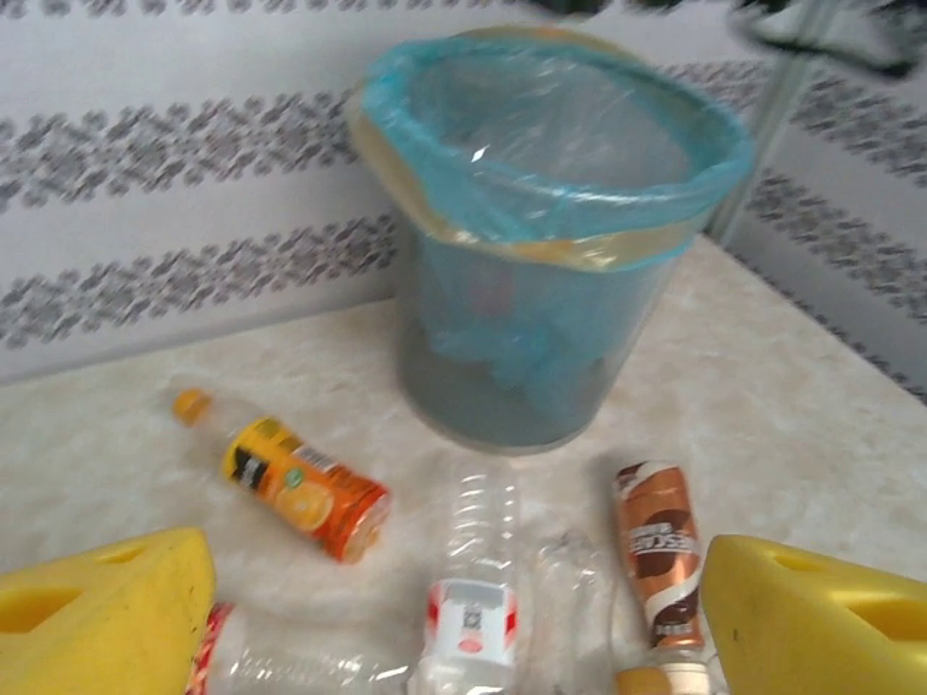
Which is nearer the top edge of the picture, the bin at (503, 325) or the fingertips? the bin at (503, 325)
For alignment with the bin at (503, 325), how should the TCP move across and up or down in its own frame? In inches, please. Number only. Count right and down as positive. 1.3, 3.7
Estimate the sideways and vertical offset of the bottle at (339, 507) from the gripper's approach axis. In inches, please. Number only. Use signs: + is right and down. -3.3, 8.2
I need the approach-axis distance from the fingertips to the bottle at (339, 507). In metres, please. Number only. 0.249
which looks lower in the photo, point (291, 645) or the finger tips point (291, 645)
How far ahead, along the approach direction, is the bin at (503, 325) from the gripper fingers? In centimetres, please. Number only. 31.7
